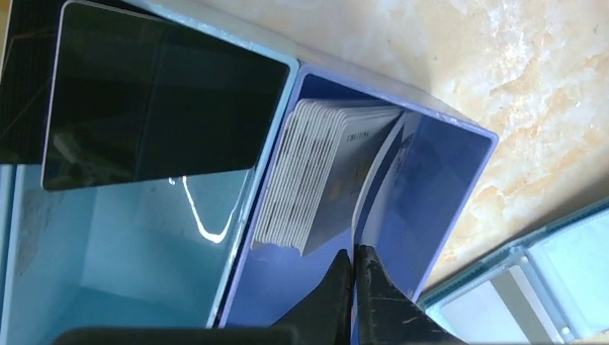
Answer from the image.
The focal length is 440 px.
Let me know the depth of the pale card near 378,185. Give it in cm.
That's 18.7 cm.
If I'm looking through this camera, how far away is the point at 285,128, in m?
Roughly 0.142 m.
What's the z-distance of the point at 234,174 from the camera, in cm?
Depth: 22.8 cm.
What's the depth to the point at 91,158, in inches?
Its depth is about 5.3 in.
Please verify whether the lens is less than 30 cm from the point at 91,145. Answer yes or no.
yes
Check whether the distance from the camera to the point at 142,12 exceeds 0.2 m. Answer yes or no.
no
